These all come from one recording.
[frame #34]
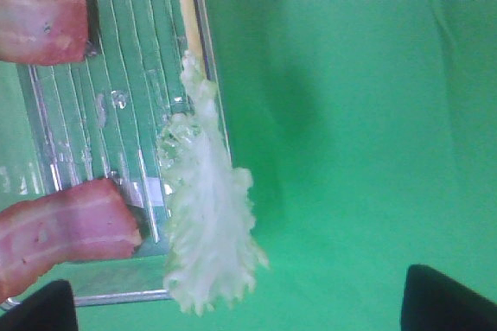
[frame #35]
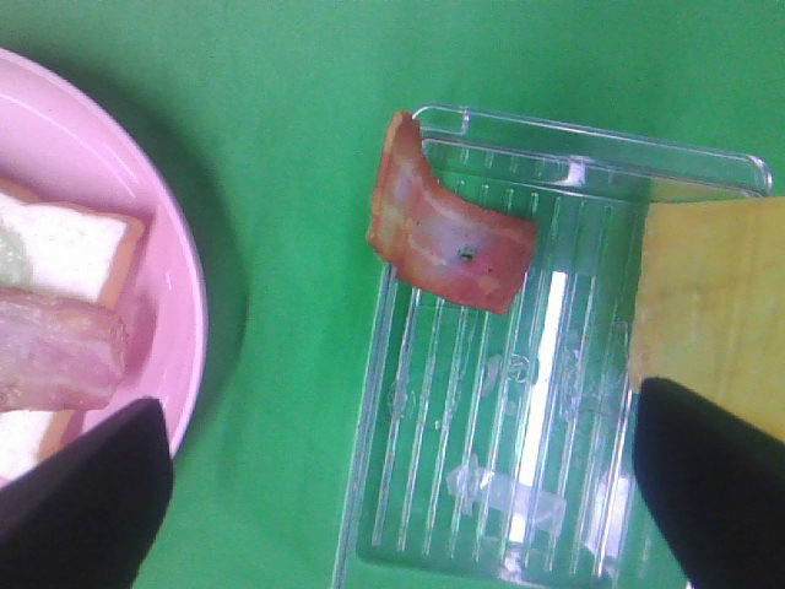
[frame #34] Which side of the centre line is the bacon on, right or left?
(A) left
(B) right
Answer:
A
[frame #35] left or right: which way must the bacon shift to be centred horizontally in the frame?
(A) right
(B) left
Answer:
A
